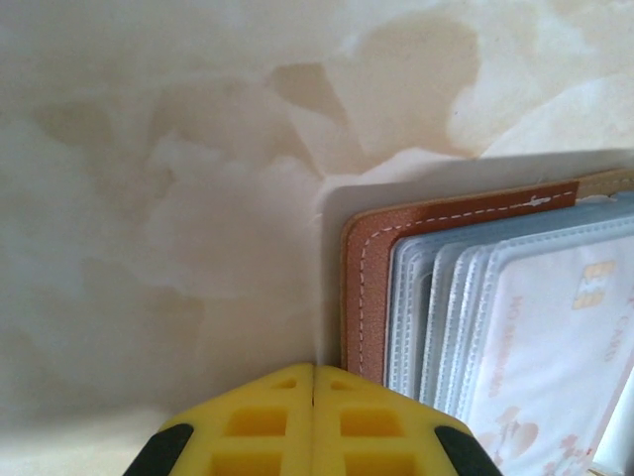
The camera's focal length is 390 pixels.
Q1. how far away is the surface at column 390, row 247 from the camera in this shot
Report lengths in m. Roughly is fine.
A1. Roughly 0.08 m

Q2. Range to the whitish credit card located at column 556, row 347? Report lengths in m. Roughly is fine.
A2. Roughly 0.09 m

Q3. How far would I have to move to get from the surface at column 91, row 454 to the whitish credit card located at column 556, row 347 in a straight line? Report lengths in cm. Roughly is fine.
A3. Roughly 11 cm

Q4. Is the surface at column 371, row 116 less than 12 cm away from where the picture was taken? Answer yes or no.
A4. Yes

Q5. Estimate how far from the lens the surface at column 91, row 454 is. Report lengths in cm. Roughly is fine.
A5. Roughly 9 cm

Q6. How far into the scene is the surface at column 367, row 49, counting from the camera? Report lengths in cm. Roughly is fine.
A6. Roughly 7 cm

